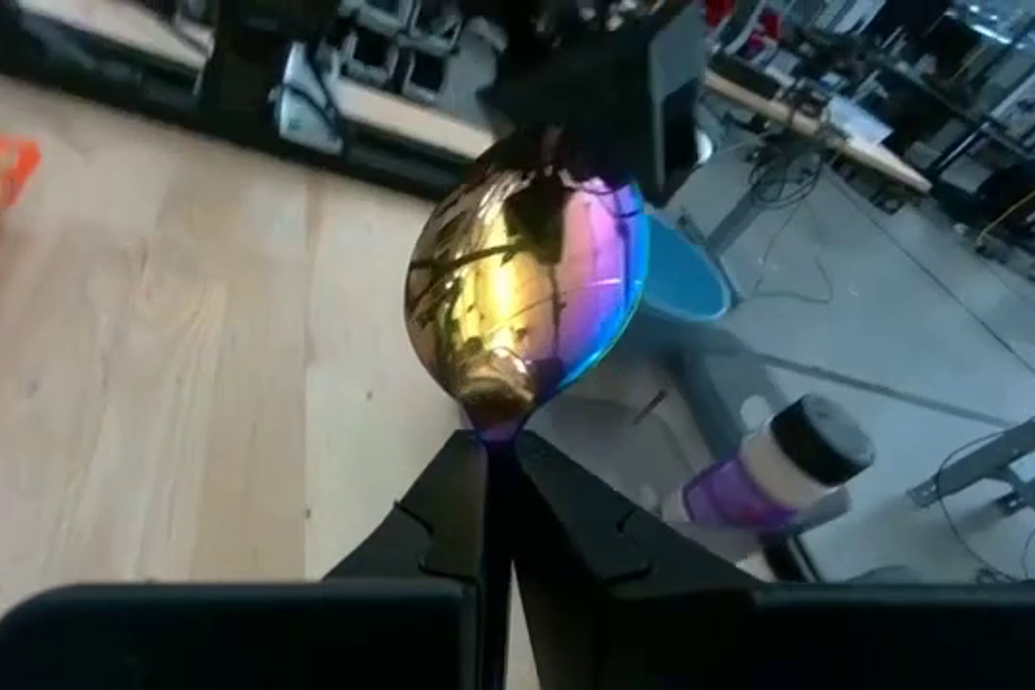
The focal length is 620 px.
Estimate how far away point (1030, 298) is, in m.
5.042
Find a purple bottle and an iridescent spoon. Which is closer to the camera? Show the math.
Purple bottle: pixel (802, 457), depth ≈ 30.6 cm
Iridescent spoon: pixel (529, 255), depth ≈ 10.4 cm
Compare the depths: 10.4 < 30.6
Closer to the camera: iridescent spoon
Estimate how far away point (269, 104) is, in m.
0.462
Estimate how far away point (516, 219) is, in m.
0.107
